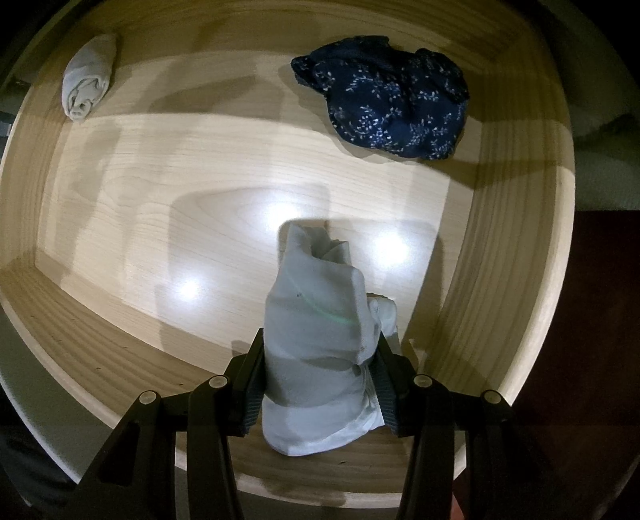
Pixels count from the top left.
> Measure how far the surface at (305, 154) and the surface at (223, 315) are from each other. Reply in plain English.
Close to 101 millimeters.
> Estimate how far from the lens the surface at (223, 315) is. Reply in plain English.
I'd say 135 millimeters.
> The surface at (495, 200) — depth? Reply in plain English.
Roughly 109 millimeters.
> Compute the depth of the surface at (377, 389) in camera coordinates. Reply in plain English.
That's 85 millimeters.
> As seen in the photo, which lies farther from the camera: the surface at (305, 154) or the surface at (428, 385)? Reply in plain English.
The surface at (305, 154) sits farther back.
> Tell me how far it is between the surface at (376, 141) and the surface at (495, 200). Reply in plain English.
Roughly 76 millimeters.
